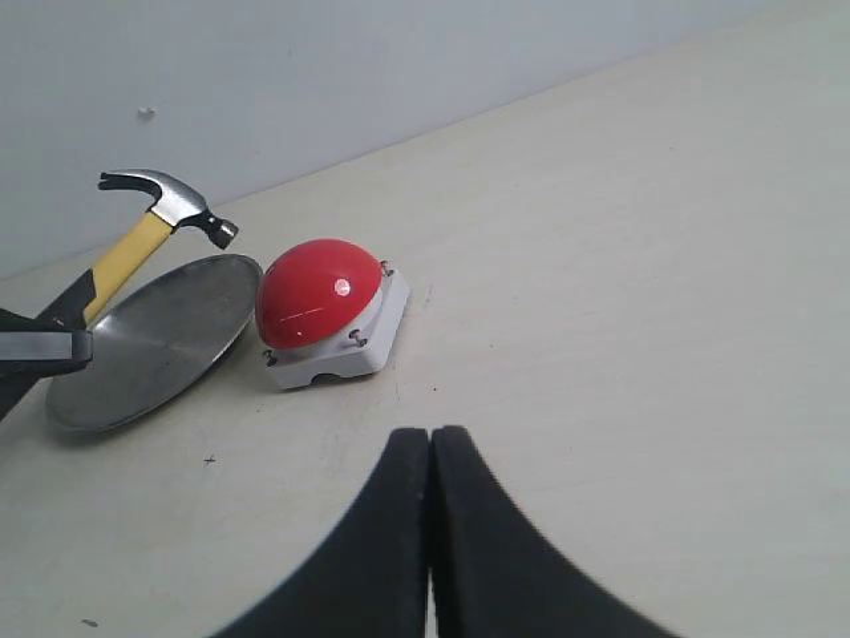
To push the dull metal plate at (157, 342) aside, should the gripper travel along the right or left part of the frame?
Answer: left
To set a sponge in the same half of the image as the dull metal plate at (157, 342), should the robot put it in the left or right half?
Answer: left
